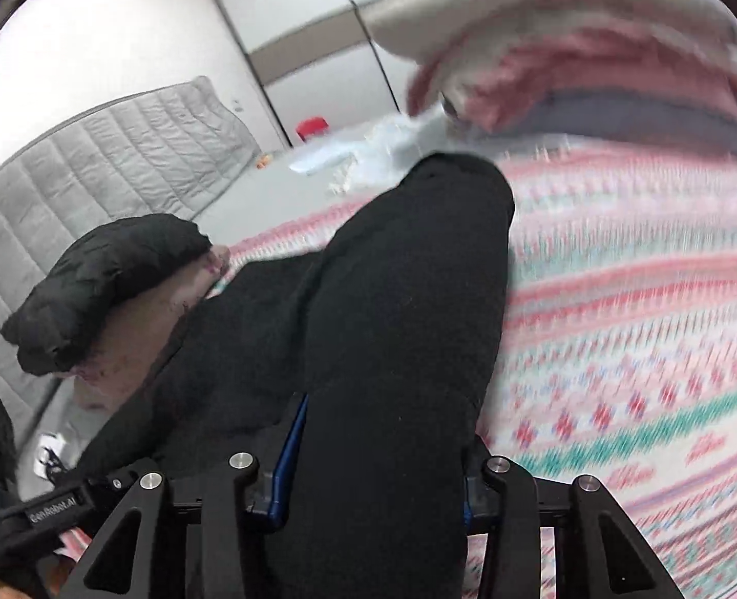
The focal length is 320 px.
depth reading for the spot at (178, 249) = 41.4 cm
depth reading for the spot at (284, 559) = 5.3 cm
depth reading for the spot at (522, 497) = 5.7 cm
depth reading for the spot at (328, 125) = 190.2 cm
